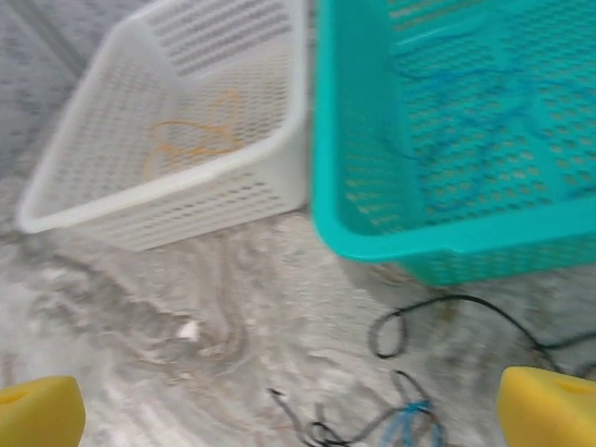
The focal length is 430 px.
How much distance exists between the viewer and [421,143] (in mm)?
353

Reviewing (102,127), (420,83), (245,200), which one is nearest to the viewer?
(245,200)

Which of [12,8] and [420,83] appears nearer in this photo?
[420,83]

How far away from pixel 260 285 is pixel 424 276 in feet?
0.442

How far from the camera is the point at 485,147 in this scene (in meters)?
0.325

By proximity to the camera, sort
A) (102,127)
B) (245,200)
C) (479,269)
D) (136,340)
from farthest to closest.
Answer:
(102,127)
(136,340)
(245,200)
(479,269)

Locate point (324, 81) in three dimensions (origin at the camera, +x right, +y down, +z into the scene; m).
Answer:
(0.017, -0.093, 0.279)

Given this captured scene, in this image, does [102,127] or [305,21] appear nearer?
[305,21]

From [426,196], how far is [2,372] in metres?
0.427

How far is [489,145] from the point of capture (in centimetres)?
32.4

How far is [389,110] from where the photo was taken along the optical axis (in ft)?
1.251

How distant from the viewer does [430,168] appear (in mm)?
334

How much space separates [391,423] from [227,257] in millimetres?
192

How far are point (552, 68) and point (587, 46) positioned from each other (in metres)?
0.031

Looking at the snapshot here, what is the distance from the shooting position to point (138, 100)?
508mm

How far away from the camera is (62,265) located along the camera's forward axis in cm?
46.6

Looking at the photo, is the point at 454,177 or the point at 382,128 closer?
the point at 454,177

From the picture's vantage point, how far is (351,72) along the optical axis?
12.40 inches

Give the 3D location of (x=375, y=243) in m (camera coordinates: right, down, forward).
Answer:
(0.034, 0.009, 0.191)

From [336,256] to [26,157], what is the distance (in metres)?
0.614

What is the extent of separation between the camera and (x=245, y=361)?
0.999 feet

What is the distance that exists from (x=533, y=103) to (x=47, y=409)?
0.363m

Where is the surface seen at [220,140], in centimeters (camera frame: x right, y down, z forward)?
(-8.5, -9.2, 46.8)
